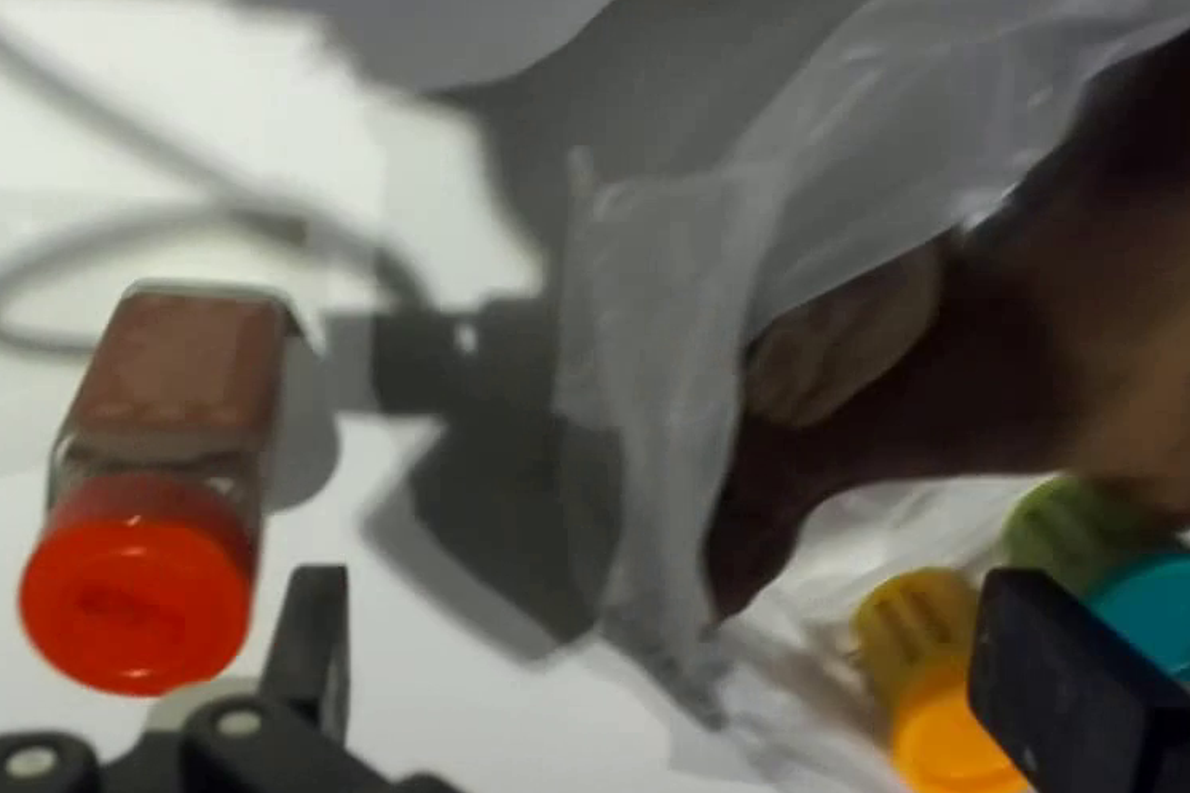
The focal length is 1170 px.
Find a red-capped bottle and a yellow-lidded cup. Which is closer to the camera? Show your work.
Red-capped bottle: pixel (139, 579), depth ≈ 21.6 cm
Yellow-lidded cup: pixel (919, 616), depth ≈ 33.8 cm
Compare the depths: 21.6 < 33.8
Closer to the camera: red-capped bottle
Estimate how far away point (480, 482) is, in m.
0.338
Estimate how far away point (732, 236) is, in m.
0.242
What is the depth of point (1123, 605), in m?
0.301
